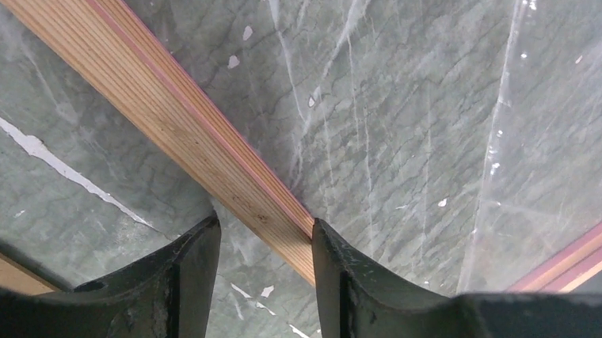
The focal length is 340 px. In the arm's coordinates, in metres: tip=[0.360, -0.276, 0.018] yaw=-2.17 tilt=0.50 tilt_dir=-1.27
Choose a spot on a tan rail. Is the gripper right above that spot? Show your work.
Tan rail: pixel (173, 111)
Going straight down, the gripper lands at: (264, 223)
Offset right in the picture ~ -0.032 m
Offset up in the picture ~ 0.057 m
Picture right, in the arm's axes = (cos(yaw), sin(yaw)) = (cos(-2.17), sin(-2.17)) = (-0.564, -0.826)
Picture up, in the arm's axes = (-sin(yaw), cos(yaw)) = (0.826, -0.564)
Move = offset right * picture right + offset up * picture up = -0.032 * (-0.564, -0.826) + 0.057 * (0.826, -0.564) = (0.065, -0.006) m
Target = tip + move = (0.360, -0.276) + (0.065, -0.006) = (0.425, -0.282) m
Distance to move = sqrt(0.065**2 + (-0.006)**2) = 0.065 m
Lined up (within 0.02 m)? 0.065 >= 0.02, so no
